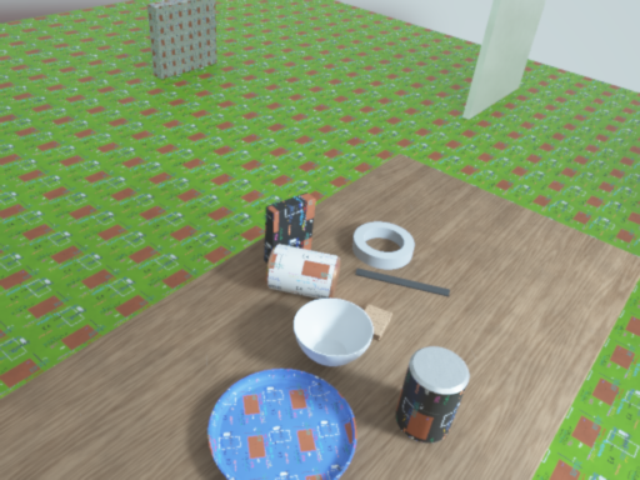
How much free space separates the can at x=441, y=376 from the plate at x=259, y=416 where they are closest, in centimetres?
Roughly 5.9 centimetres

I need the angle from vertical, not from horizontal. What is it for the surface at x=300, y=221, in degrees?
Roughly 0 deg

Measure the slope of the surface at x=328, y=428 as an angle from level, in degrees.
Roughly 0 deg

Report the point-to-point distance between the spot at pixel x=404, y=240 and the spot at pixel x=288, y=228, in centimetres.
Roughly 22.9 centimetres

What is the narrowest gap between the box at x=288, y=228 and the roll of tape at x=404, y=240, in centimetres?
Roughly 8.0 centimetres

